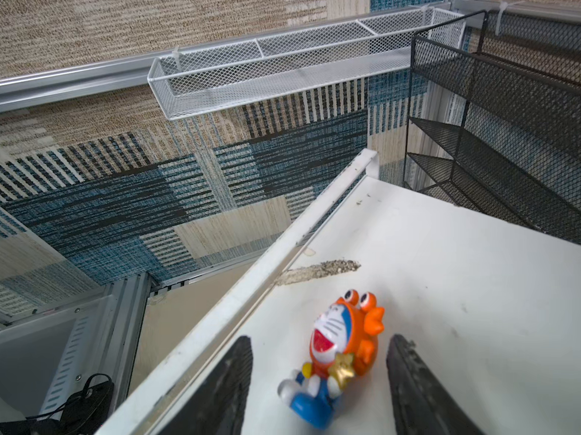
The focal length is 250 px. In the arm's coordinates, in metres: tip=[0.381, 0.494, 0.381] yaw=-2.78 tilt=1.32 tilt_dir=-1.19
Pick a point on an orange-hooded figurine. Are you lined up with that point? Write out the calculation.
Orange-hooded figurine: at (338, 348)
Going straight down, the gripper lands at: (318, 353)
Offset right in the picture ≈ 0.009 m
Offset up in the picture ≈ 0.000 m
Picture right, in the arm's axes = (cos(yaw), sin(yaw)) = (cos(-2.78), sin(-2.78)) = (-0.935, -0.354)
Picture up, in the arm's axes = (-sin(yaw), cos(yaw)) = (0.354, -0.935)
Move = offset right × picture right + offset up × picture up = 0.009 × (-0.935, -0.354) + 0.000 × (0.354, -0.935) = (-0.008, -0.003) m
New position = tip + move = (0.381, 0.494) + (-0.008, -0.003) = (0.373, 0.491) m
Length of the move = √((-0.008)² + (-0.003)²) = 0.009 m
Lined up (within 0.02 m)? 0.009 < 0.02, so yes
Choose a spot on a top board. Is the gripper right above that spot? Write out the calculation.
Top board: at (487, 299)
Going straight down, the gripper lands at: (318, 353)
Offset right in the picture ≈ 0.085 m
Offset up in the picture ≈ 0.029 m
Picture right, in the arm's axes = (cos(yaw), sin(yaw)) = (cos(-2.78), sin(-2.78)) = (-0.935, -0.354)
Picture up, in the arm's axes = (-sin(yaw), cos(yaw)) = (0.354, -0.935)
Move = offset right × picture right + offset up × picture up = 0.085 × (-0.935, -0.354) + 0.029 × (0.354, -0.935) = (-0.069, -0.057) m
New position = tip + move = (0.381, 0.494) + (-0.069, -0.057) = (0.312, 0.437) m
Length of the move = √((-0.069)² + (-0.057)²) = 0.089 m
Lined up (within 0.02 m)? 0.089 ≥ 0.02, so no
